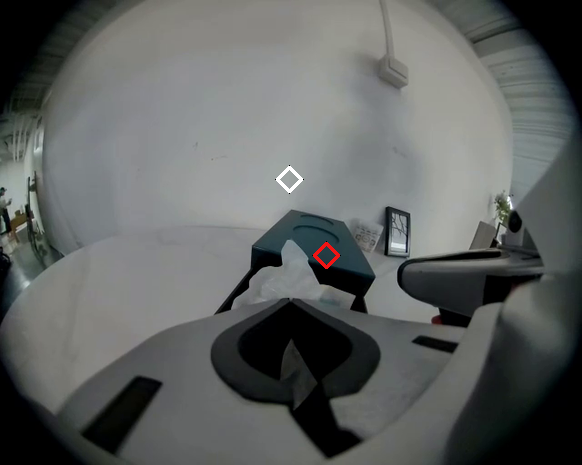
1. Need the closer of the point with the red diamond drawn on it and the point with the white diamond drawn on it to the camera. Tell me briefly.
The point with the red diamond drawn on it is closer.
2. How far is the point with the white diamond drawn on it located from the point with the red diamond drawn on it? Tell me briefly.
Looks like 24 centimeters.
